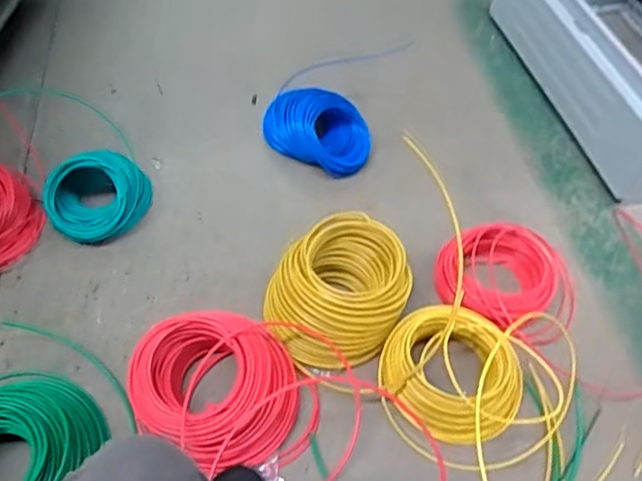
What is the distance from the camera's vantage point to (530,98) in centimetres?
146.5

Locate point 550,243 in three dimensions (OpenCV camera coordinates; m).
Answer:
(0.440, 0.009, 1.186)

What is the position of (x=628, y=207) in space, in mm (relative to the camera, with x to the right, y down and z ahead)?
(609, -63, 1248)

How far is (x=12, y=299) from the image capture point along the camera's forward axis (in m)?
0.974

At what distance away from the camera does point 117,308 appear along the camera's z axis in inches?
39.08

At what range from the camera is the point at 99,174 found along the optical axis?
1.078m

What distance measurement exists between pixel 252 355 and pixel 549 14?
1.074 m

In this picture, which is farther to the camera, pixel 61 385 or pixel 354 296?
pixel 354 296

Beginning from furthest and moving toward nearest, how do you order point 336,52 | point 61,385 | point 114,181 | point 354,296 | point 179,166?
1. point 336,52
2. point 179,166
3. point 114,181
4. point 354,296
5. point 61,385

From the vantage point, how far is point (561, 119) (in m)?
1.373

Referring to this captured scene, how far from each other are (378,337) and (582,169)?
2.111ft

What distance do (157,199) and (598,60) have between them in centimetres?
96.2

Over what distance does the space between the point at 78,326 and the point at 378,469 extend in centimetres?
56.5

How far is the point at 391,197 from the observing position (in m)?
1.175

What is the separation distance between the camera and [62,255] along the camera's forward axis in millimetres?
1053

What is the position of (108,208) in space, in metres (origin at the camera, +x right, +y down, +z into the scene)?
(-0.431, -0.065, 1.085)

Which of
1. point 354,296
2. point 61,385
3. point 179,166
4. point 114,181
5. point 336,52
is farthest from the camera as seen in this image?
point 336,52

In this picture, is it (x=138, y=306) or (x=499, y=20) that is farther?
(x=499, y=20)

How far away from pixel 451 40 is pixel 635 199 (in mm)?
650

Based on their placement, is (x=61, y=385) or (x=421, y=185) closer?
(x=61, y=385)

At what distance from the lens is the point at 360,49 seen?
1.484 meters

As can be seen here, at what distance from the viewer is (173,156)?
1230 mm

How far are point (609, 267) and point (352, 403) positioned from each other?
58.3 cm
